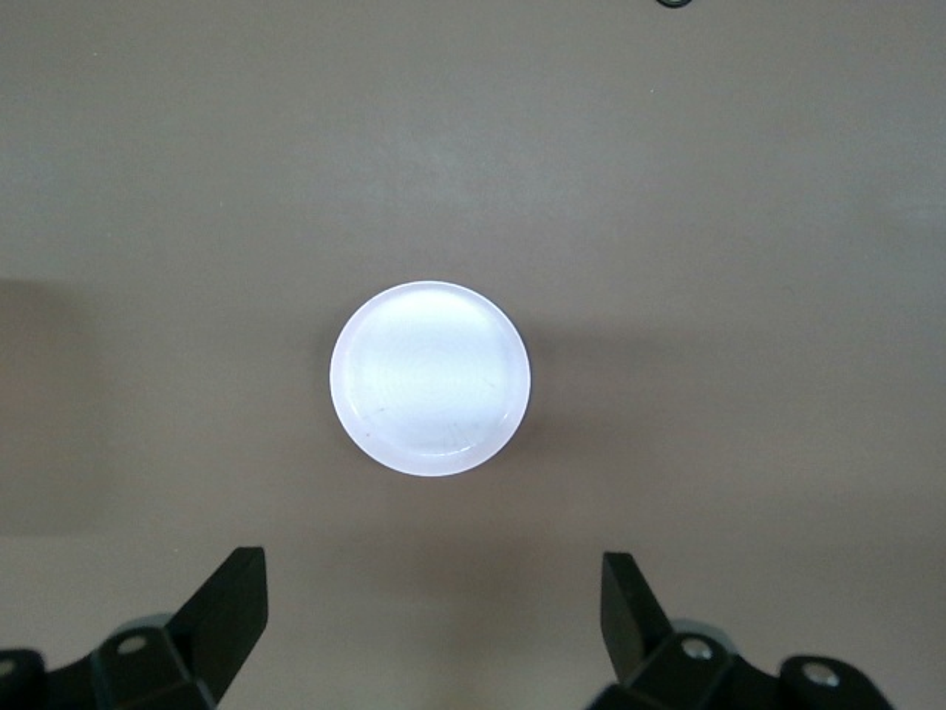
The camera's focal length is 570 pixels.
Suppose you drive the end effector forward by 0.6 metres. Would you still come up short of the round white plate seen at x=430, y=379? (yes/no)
no
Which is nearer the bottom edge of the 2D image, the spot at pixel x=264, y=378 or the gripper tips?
the gripper tips
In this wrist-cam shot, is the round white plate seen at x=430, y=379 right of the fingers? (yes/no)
no
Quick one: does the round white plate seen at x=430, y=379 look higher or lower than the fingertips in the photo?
higher
